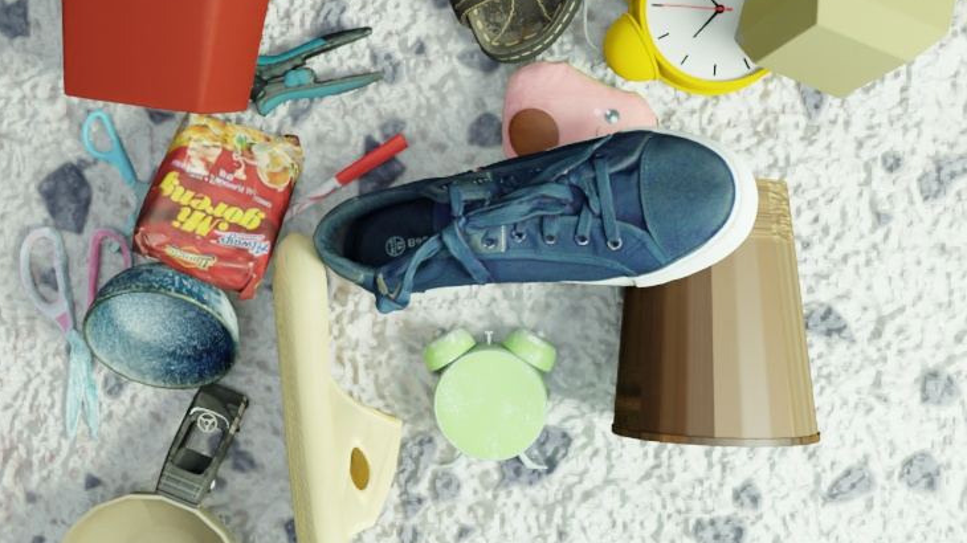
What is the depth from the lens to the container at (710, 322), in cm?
81.3
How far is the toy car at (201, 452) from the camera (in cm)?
89.4
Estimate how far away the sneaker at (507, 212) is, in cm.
78.0
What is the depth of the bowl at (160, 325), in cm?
89.4
